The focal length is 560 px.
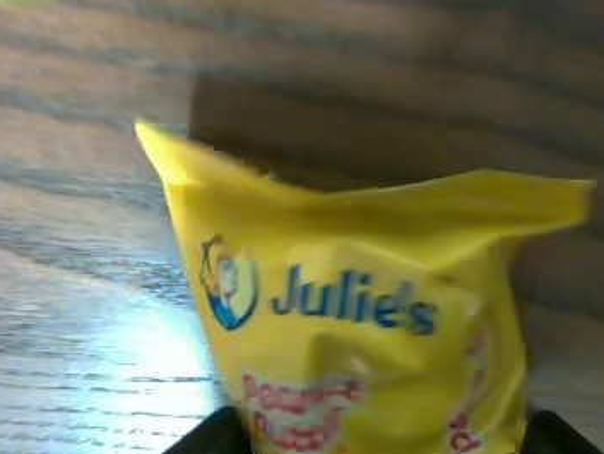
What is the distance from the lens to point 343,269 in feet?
0.239

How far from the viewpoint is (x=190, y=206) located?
81mm

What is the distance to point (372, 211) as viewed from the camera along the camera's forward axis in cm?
7.5

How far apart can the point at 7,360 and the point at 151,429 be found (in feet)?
0.095

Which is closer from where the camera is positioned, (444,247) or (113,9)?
(444,247)

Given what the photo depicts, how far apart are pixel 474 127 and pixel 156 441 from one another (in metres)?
0.084

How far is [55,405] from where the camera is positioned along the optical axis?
0.364 ft

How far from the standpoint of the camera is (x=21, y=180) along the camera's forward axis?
0.345 feet

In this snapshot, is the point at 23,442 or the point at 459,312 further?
the point at 23,442

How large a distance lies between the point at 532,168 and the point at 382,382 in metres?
0.050

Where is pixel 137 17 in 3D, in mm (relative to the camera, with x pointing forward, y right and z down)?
(99, -27, -35)

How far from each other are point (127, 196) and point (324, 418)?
0.054m

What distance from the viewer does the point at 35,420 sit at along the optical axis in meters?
0.112

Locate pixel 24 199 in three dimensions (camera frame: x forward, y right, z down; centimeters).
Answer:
(10.6, -4.8, -0.5)

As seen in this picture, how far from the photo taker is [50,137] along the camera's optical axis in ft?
0.339

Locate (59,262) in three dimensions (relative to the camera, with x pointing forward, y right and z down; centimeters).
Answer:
(10.7, -4.3, 0.7)

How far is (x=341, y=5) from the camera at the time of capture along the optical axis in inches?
3.78

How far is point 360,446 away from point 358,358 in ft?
0.042

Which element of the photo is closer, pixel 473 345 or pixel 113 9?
pixel 473 345

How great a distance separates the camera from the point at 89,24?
3.94 inches

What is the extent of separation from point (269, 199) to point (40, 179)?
4.9 cm
